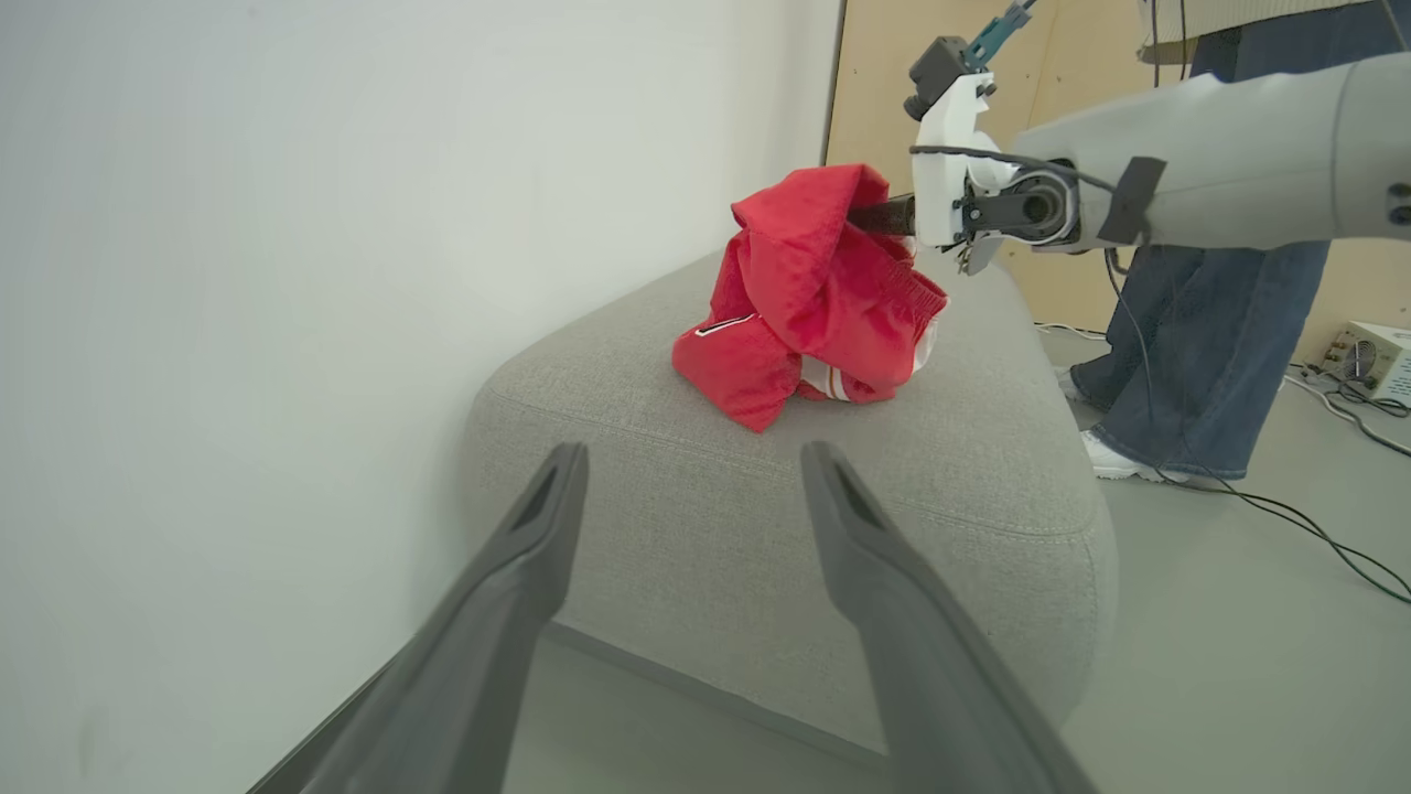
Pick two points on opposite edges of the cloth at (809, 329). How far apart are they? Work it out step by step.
Physical size ≈ 16.8 cm
Endpoints: (743, 201), (845, 399)
Size in the image = sqrt((845 - 743)^2 + (399 - 201)^2) = 223 px
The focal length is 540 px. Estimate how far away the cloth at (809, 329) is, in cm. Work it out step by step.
Depth = focal length * physical size / size in the image = 540 * 16.8 / 223 = 40.7 cm
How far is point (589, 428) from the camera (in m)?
0.433
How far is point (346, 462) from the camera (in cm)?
44.8
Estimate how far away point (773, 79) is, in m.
1.073
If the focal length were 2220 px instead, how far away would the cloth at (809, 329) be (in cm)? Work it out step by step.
Depth = focal length * physical size / size in the image = 2220 * 16.8 / 223 = 167.2 cm
